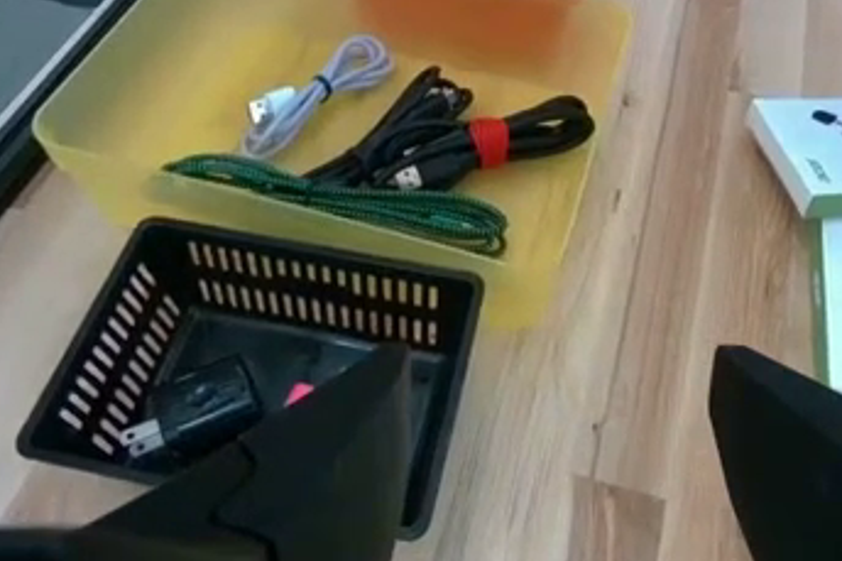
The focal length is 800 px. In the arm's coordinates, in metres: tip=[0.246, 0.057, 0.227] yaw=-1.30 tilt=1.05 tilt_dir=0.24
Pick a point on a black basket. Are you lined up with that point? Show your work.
Black basket: pixel (214, 290)
Going straight down, the gripper lands: below the picture
Offset right in the picture ≈ -0.130 m
Offset up in the picture ≈ 0.162 m
Picture right, in the arm's axes = (cos(yaw), sin(yaw)) = (cos(-1.30), sin(-1.30)) = (0.267, -0.964)
Picture up, in the arm's axes = (-sin(yaw), cos(yaw)) = (0.964, 0.267)
Move = offset right * picture right + offset up * picture up = -0.130 * (0.267, -0.964) + 0.162 * (0.964, 0.267) = (0.121, 0.169) m
Goal = tip + move = (0.246, 0.057) + (0.121, 0.169) = (0.367, 0.226) m
Length of the move = sqrt(0.121^2 + 0.169^2) = 0.208 m
Lined up (within 0.02 m)? 0.208 >= 0.02, so no
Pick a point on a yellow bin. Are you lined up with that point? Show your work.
Yellow bin: pixel (248, 13)
Going straight down, the gripper lands: below the picture
Offset right in the picture ≈ -0.153 m
Offset up in the picture ≈ 0.367 m
Picture right, in the arm's axes = (cos(yaw), sin(yaw)) = (cos(-1.30), sin(-1.30)) = (0.267, -0.964)
Picture up, in the arm's axes = (-sin(yaw), cos(yaw)) = (0.964, 0.267)
Move = offset right * picture right + offset up * picture up = -0.153 * (0.267, -0.964) + 0.367 * (0.964, 0.267) = (0.313, 0.245) m
Goal = tip + move = (0.246, 0.057) + (0.313, 0.245) = (0.559, 0.302) m
Length of the move = sqrt(0.313^2 + 0.245^2) = 0.397 m
Lined up (within 0.02 m)? 0.397 >= 0.02, so no
